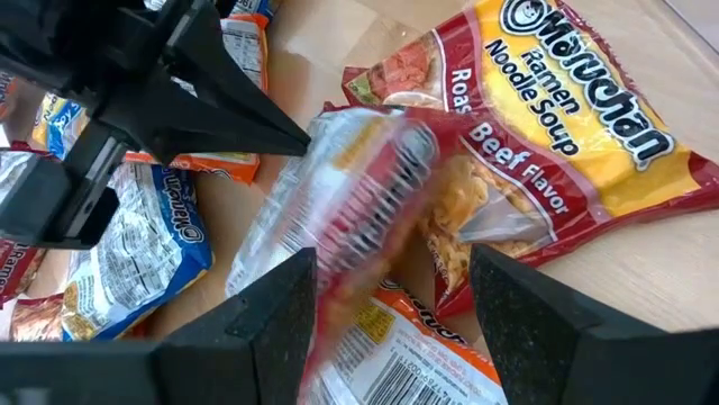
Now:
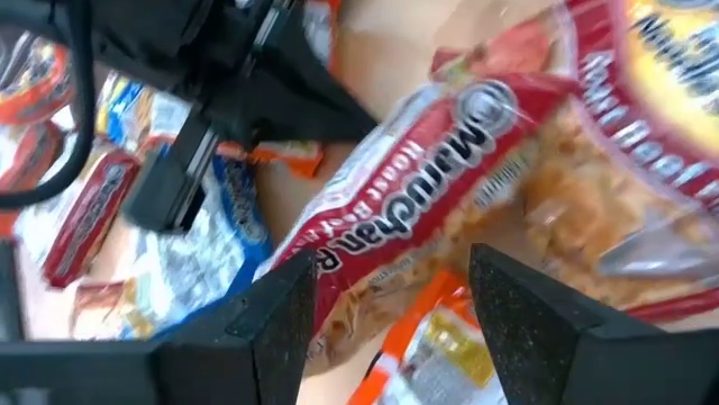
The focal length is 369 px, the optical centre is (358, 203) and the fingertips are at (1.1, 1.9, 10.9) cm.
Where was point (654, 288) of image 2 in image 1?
[504, 249]
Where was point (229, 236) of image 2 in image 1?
[168, 239]
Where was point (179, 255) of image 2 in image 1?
[118, 260]
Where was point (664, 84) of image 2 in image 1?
[505, 91]
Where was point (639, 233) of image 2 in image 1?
[485, 208]
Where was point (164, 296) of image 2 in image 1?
[105, 298]
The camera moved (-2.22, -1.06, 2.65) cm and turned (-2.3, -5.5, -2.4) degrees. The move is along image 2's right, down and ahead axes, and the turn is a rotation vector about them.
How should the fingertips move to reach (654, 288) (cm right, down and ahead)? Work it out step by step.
Match in image 1: (504, 249)
Lens distortion: small
Corrected for the turn = (504, 249) rotated by (2.3, 5.5, 2.4) degrees = (544, 243)
Shift in x = 544 − 654 = -110 px
Pixels from centre = 544 − 358 = 186 px
Depth = (focal length × move right − pixels from centre × move ahead) / shift = (369 × (-2.22) − 186 × 2.65) / (-110) = (-819.18 − 492.9) / (-110) = -1312.08 / (-110) = 11.9 cm
Right of the camera ≈ 9.7 cm
Down from the camera ≈ 2.8 cm
From the fingertips = (right, down, depth) − fingertips = (9.7, 2.8, 11.9) − (1.1, 1.9, 10.9) = (8.6, 0.9, 1.0) cm
Would closing now pinch that exact spot? no
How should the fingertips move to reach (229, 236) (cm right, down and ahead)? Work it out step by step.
Match in image 1: (168, 239)
Lens distortion: small
Corrected for the turn = (168, 239) rotated by (2.3, 5.5, 2.4) degrees = (210, 216)
Shift in y = 216 − 236 = -20 px
Pixels from centre = 216 − 203 = 13 px
Depth = (focal length × move down − pixels from centre × move ahead) / shift = (369 × (-1.06) − 13 × 2.65) / (-20) = (-391.14 − 34.45) / (-20) = -425.59 / (-20) = 21.3 cm
Right of the camera = (x − centre x) × depth / focal length = (229 − 358) × 21.3 / 369 = -7.4 cm
Down from the camera = (y − centre y) × depth / focal length = (236 − 203) × 21.3 / 369 = 1.9 cm
From the fingertips = (right, down, depth) − fingertips = (-7.4, 1.9, 21.3) − (1.1, 1.9, 10.9) = (-8.5, 0.0, 10.4) cm
Would closing now pinch that exact spot? no
